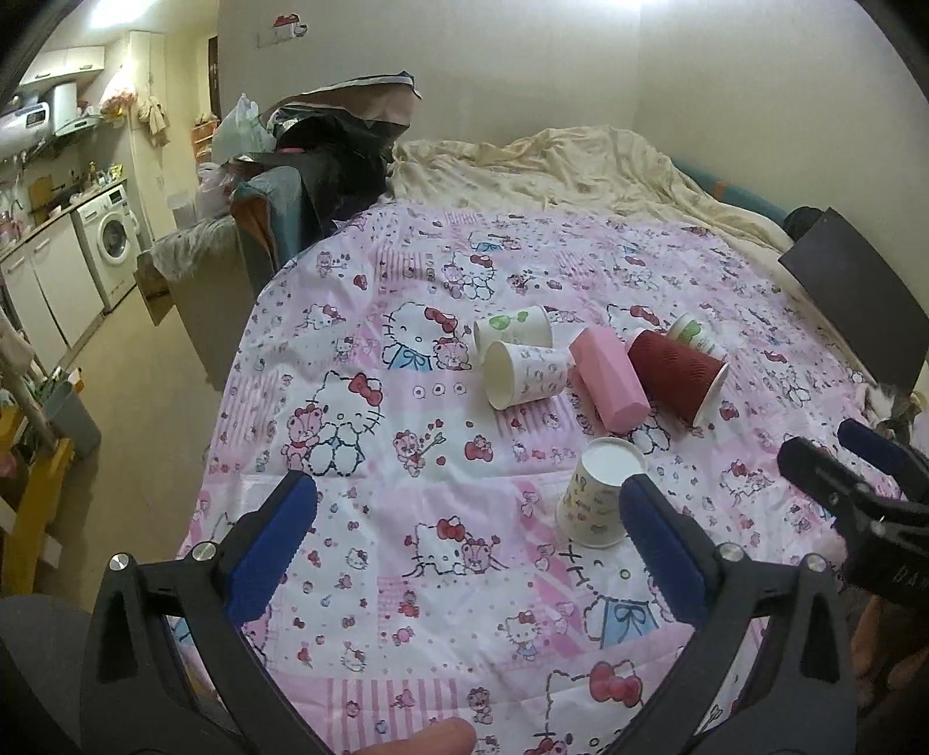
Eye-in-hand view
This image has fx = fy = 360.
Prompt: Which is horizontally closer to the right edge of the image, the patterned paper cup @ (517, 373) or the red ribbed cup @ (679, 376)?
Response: The red ribbed cup

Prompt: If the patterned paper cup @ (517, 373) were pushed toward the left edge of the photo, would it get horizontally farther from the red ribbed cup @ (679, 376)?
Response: Yes

